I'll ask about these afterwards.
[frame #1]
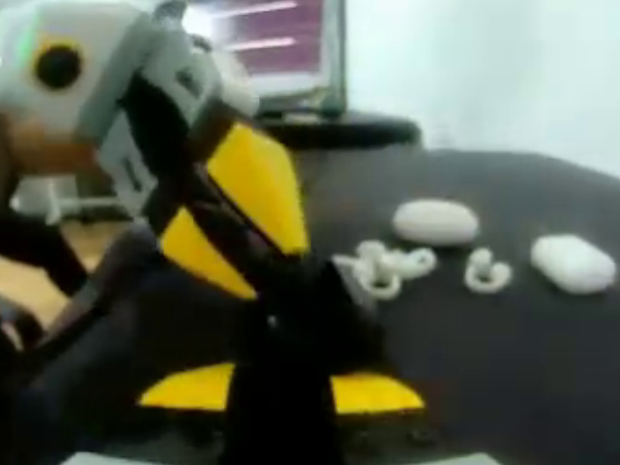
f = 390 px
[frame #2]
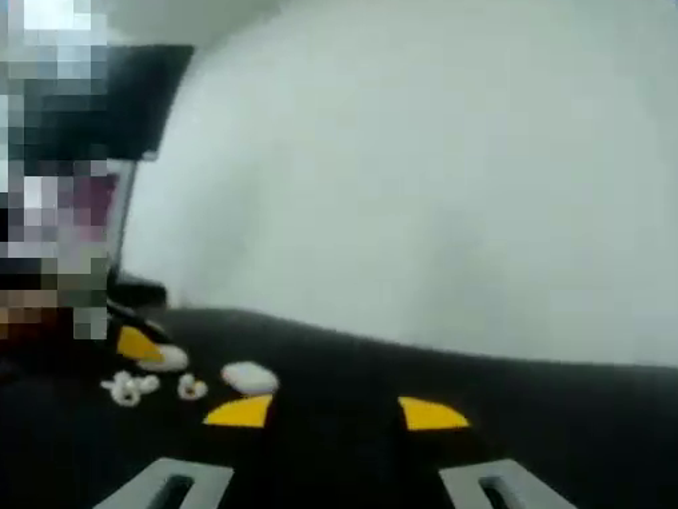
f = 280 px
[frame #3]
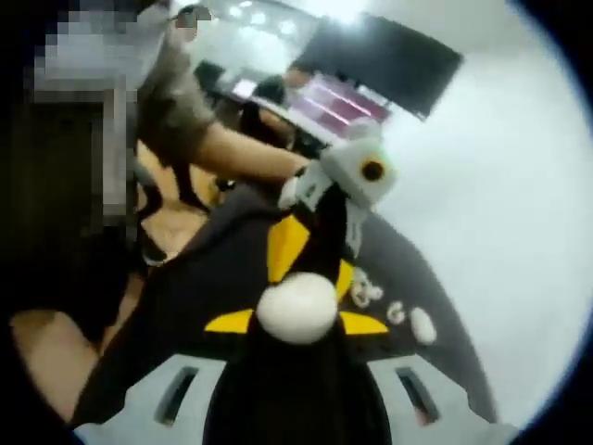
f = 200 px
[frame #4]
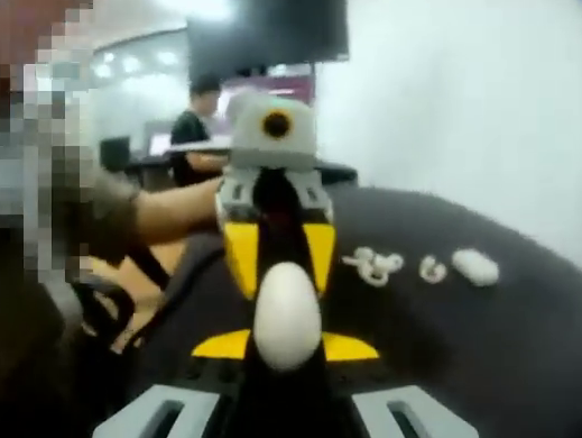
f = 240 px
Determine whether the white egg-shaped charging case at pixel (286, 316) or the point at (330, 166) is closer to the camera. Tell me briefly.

Looks like the white egg-shaped charging case at pixel (286, 316).

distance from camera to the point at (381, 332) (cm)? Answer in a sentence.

The camera is 13.4 cm from the point at (381, 332).

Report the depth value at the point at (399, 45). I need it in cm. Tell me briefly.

78.0 cm, roughly.

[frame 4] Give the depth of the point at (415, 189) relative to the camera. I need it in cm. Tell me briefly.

Estimated at 87.0 cm.

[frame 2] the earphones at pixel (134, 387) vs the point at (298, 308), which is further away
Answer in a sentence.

The point at (298, 308) lies farther out.

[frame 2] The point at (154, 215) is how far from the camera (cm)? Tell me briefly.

Depth: 142.5 cm.

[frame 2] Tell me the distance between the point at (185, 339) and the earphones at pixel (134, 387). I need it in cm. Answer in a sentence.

The distance is about 23.2 cm.

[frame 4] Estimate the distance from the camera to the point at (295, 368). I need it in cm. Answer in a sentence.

The camera is 8.7 cm from the point at (295, 368).

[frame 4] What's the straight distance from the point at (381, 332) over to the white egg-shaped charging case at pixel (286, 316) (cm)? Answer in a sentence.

That's roughly 7.9 cm.

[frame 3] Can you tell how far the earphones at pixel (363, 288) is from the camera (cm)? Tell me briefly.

Depth: 21.0 cm.

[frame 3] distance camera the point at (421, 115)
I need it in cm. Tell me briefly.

Depth: 47.0 cm.

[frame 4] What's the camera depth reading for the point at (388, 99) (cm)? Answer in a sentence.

The depth is 96.4 cm.

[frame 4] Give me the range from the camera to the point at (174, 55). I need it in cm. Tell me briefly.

Maybe 193.6 cm.

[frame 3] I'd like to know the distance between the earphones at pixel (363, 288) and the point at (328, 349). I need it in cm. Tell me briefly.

Best guess: 10.0 cm.

